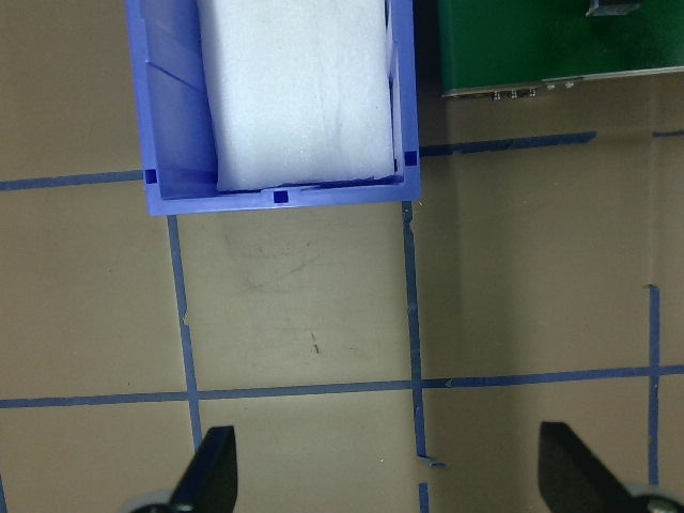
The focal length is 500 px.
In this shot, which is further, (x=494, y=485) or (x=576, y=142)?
(x=494, y=485)

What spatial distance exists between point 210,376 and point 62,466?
8.16 inches

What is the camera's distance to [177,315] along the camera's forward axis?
525 mm

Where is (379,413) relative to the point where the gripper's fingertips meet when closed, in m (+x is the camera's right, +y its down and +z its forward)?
(0.025, 0.107, 0.368)

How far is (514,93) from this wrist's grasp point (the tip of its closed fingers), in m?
0.34

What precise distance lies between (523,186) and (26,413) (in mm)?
588

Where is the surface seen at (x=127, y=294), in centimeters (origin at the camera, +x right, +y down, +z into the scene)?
(-23.0, 3.8, 52.5)

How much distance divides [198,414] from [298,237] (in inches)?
8.84

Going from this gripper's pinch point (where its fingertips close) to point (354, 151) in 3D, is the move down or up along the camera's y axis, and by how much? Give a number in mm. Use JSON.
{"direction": "up", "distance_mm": 156}

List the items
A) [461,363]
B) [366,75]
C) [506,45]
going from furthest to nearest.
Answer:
[461,363], [366,75], [506,45]

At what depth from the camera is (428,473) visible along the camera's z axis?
535 millimetres

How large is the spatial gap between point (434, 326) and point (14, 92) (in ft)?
1.60

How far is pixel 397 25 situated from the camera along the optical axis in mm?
340

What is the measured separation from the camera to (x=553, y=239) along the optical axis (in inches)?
19.35

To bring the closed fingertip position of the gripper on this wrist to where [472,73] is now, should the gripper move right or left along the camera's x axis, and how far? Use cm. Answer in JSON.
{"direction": "right", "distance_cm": 9.2}

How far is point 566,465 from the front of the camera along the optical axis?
125 millimetres

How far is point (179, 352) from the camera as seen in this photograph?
531 mm

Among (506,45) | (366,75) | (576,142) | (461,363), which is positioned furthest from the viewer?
(461,363)

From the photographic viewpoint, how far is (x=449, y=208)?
49.3 cm

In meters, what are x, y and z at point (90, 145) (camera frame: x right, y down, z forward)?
(-0.259, -0.114, 0.503)

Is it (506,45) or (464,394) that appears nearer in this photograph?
(506,45)

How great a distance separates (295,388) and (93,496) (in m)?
0.27

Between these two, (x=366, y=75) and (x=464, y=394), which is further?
(x=464, y=394)

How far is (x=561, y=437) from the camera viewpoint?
132 mm

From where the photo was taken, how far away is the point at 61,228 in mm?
518

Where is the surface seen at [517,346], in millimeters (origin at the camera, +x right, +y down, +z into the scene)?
(178, 91, 509)

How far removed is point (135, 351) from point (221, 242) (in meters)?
0.15
